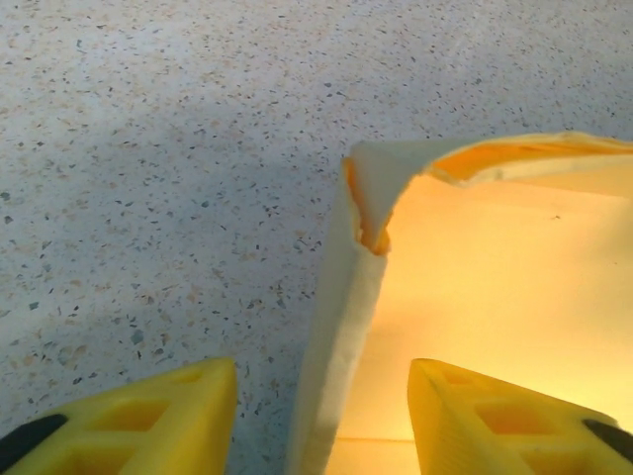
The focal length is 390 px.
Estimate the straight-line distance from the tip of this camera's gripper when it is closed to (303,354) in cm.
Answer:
5.6

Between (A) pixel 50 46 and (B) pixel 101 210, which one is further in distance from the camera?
(A) pixel 50 46

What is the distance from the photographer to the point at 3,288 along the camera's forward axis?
14.0cm

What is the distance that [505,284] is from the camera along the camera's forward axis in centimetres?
11.8

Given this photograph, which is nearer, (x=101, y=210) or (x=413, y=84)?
(x=101, y=210)

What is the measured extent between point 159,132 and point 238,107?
4.4cm

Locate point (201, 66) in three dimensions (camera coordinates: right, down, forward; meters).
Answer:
(-0.065, -0.097, 0.217)

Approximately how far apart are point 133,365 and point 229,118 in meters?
0.128

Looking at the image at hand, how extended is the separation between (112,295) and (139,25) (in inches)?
6.70

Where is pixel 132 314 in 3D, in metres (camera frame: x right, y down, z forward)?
(-0.069, 0.029, 0.144)

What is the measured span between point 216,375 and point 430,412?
0.044 metres

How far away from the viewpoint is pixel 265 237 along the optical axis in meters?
0.170

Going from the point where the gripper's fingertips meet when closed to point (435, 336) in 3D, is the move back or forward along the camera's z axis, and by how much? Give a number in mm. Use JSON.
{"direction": "forward", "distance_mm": 25}

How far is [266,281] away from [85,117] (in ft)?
0.399

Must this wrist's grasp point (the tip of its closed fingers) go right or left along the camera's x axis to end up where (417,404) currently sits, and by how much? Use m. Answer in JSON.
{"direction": "right", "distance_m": 0.021}

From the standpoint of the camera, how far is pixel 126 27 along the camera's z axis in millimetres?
223

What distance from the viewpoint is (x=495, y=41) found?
0.292 metres

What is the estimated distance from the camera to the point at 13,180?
0.161m

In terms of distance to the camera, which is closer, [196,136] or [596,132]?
[196,136]

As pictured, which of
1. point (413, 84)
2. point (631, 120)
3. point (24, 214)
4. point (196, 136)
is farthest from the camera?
point (631, 120)

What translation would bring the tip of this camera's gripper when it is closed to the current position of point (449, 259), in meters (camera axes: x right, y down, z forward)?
(0.038, -0.028, 0.020)

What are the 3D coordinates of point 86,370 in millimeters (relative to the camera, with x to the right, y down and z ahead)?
(-79, 46, 131)

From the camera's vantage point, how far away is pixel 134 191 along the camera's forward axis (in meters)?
0.170

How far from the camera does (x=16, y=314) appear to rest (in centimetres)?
13.6

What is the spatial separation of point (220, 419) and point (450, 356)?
7.3cm

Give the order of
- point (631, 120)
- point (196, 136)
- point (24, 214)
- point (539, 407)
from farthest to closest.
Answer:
1. point (631, 120)
2. point (196, 136)
3. point (24, 214)
4. point (539, 407)

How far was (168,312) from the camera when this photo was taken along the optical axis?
0.480ft
